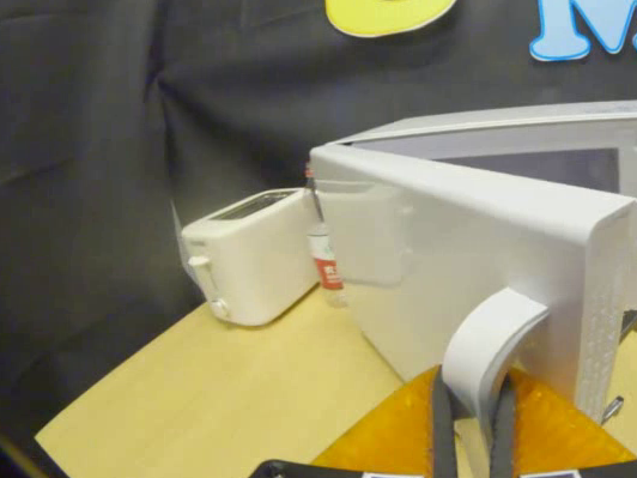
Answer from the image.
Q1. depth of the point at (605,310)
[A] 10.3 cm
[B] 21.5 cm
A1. A

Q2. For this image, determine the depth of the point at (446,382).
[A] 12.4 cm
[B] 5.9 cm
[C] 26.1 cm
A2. A

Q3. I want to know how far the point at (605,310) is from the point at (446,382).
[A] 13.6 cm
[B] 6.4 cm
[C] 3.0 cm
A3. B

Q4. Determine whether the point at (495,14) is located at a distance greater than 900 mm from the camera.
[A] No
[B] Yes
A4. A

